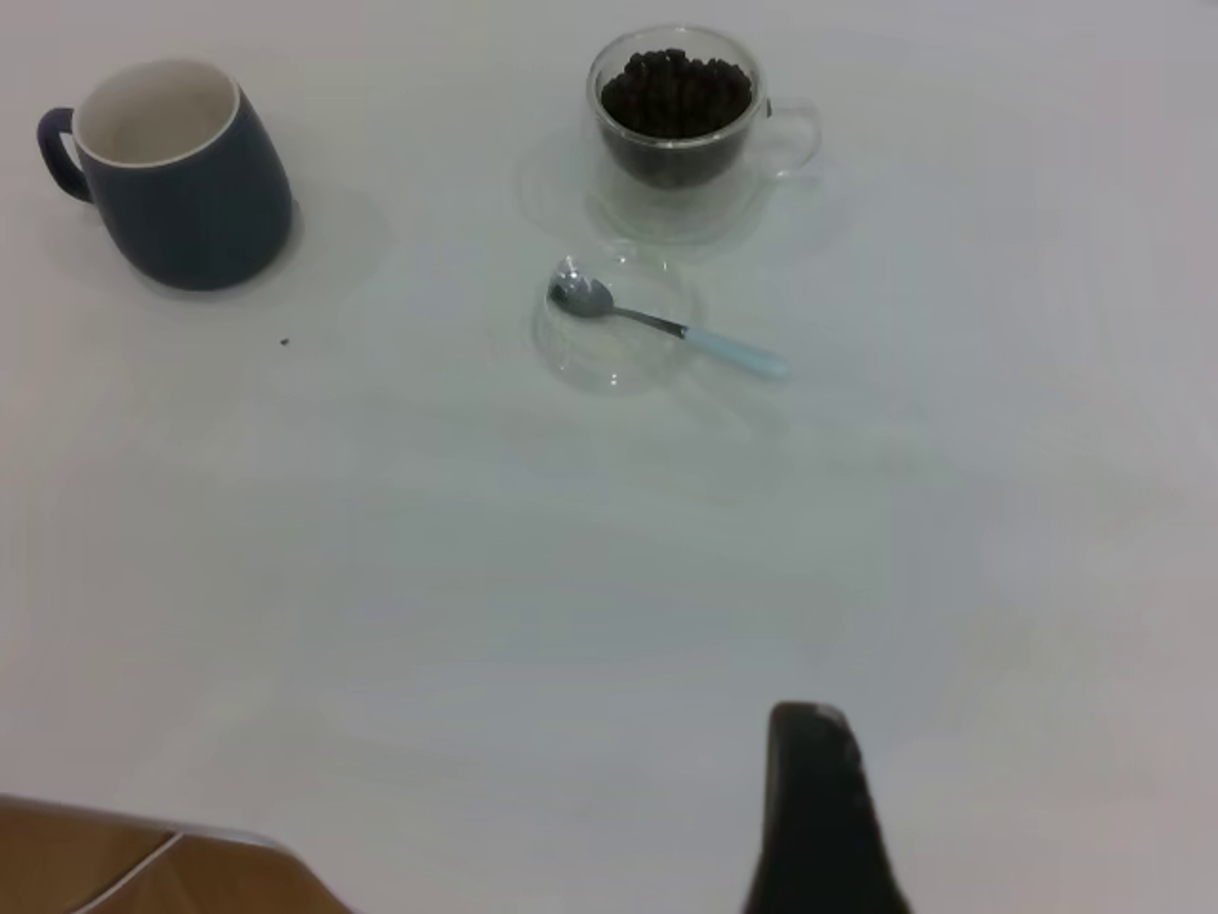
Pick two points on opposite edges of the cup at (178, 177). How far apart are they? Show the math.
Physical span ≈ 9.1 cm
Opposite edges: (104, 220), (264, 129)
Span in the image = √((264 - 104)² + (220 - 129)²) = 184 px
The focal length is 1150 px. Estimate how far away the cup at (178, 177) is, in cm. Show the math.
Depth = focal length · physical span / span in the image = 1150 · 9.1 / 184 = 56.9 cm
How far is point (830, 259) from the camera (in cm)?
60.6
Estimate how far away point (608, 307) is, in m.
0.592
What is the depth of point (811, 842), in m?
0.094
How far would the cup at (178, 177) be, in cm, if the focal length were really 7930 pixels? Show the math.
Depth = focal length · physical span / span in the image = 7930 · 9.1 / 184 = 392.2 cm
